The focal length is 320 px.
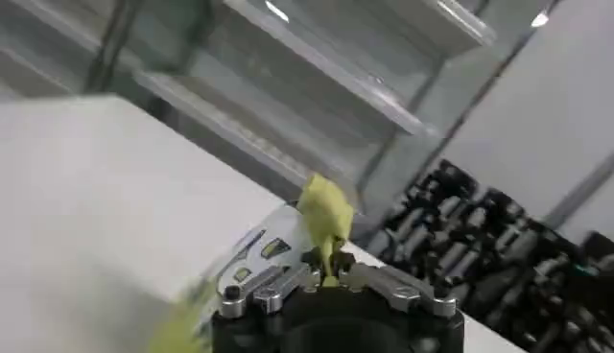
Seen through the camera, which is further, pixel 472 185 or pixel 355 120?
pixel 355 120

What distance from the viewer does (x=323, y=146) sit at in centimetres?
144.3

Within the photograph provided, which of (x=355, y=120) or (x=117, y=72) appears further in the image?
(x=355, y=120)

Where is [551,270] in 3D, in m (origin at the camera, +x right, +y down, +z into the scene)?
(1.033, 0.385, 1.334)

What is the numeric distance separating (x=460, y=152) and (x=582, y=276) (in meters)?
0.749

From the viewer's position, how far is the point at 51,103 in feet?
1.467

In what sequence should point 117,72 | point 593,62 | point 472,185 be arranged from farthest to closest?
point 593,62 > point 472,185 > point 117,72

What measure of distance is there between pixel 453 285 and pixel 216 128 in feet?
4.087

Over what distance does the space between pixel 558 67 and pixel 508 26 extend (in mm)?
768

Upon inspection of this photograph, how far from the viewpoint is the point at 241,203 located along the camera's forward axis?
538 millimetres

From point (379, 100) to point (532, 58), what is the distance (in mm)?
1014

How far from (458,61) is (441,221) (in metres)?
0.632

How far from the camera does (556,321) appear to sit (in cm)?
134.3

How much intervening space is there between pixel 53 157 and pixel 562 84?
197.7cm

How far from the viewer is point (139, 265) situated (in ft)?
1.013

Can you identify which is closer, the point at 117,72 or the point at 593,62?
the point at 117,72

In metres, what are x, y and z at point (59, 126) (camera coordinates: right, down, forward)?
(-0.329, -0.072, 0.416)

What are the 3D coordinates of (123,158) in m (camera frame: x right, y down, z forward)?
(-0.259, -0.030, 0.440)

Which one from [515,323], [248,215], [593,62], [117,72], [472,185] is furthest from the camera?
[593,62]

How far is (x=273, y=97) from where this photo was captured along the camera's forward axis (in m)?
1.381

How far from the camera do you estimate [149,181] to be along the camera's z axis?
17.03 inches

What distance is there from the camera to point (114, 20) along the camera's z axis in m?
0.861

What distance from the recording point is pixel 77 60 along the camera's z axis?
1330 mm
